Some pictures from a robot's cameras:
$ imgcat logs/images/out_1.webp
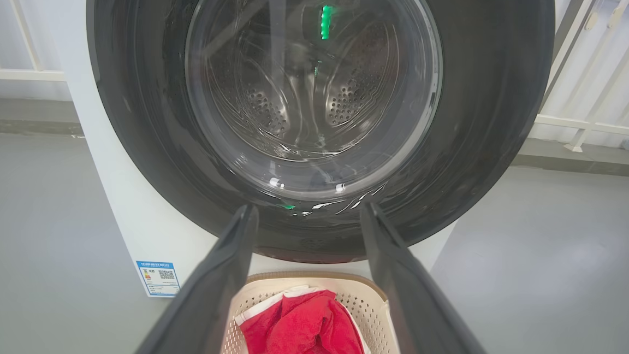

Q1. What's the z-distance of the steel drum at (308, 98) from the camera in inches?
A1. Approx. 15.3 in

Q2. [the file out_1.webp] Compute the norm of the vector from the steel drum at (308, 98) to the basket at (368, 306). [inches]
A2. Approx. 15.8 in

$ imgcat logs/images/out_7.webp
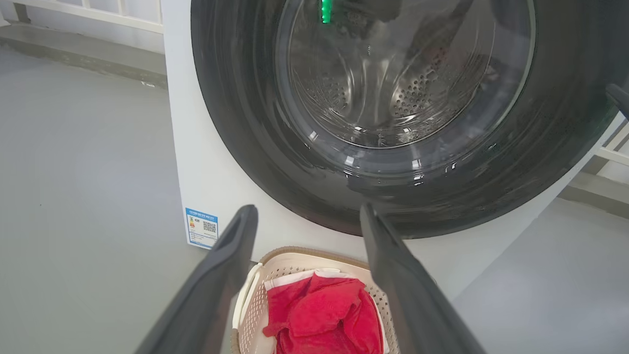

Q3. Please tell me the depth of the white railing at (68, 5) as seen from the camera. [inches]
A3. Approx. 47.6 in

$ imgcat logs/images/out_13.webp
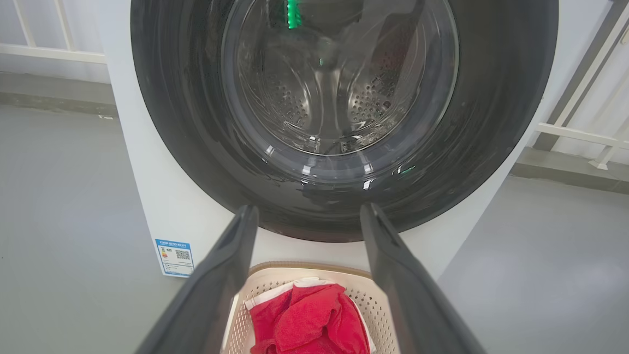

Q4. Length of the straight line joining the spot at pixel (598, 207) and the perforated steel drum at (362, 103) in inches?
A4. Approx. 59.9 in

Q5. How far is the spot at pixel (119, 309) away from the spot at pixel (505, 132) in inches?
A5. Approx. 29.8 in

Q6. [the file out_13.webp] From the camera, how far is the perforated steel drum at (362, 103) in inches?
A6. Approx. 15.5 in

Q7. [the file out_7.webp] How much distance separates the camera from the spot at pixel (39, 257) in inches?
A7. Approx. 20.7 in

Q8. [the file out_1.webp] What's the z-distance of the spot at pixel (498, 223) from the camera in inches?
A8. Approx. 37.9 in

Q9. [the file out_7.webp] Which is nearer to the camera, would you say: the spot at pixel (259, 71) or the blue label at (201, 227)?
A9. The spot at pixel (259, 71)

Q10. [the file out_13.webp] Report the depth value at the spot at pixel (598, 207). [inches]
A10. Approx. 46.9 in

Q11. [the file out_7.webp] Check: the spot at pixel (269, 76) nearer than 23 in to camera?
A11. Yes

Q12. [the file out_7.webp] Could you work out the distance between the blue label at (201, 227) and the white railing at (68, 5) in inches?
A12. Approx. 58.5 in

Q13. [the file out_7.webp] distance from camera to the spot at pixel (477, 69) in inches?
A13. Approx. 13.0 in

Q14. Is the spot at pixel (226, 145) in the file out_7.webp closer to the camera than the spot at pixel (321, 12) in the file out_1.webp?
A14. No

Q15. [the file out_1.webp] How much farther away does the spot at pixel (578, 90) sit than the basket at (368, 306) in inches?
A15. Approx. 33.1 in

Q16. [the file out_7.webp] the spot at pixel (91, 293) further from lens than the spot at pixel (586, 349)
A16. No

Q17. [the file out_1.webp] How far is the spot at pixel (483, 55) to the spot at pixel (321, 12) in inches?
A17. Approx. 7.6 in

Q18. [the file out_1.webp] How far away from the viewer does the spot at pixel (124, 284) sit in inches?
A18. Approx. 23.7 in

